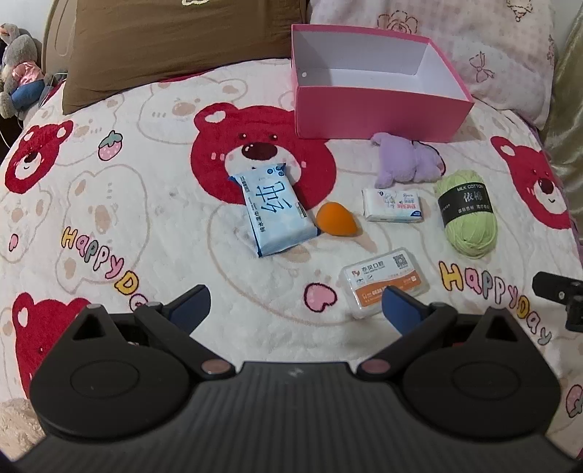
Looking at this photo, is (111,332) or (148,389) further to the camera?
(111,332)

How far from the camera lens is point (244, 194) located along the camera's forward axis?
0.343 m

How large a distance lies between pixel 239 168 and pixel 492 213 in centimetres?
36.3

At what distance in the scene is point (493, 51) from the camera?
38.9 cm

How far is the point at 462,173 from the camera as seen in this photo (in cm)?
31.8

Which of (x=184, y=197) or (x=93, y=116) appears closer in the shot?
(x=184, y=197)

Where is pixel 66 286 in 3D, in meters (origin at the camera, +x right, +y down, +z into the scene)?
(-0.340, 0.093, 0.291)

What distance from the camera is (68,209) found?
1.172ft

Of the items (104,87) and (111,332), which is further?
(104,87)

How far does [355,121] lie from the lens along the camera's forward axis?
385 mm

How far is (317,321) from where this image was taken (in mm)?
292

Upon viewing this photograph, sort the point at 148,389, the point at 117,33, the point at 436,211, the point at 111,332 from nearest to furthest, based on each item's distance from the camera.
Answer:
the point at 148,389
the point at 111,332
the point at 436,211
the point at 117,33

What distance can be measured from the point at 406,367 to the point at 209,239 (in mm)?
310

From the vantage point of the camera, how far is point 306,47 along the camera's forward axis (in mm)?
448

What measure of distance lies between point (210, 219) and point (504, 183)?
50.1 centimetres

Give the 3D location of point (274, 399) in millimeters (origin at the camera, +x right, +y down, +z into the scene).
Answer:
(-4, 38, 49)

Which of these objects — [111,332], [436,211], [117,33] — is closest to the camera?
[111,332]

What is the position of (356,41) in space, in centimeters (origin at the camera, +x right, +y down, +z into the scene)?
(12.3, -35.6, 43.2)

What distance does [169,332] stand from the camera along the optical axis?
0.245 feet

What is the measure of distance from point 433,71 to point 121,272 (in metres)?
0.641

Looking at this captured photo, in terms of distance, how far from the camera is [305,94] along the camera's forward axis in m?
0.334

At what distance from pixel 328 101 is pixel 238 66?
0.922 feet

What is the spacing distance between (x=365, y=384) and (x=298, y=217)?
11.43 inches
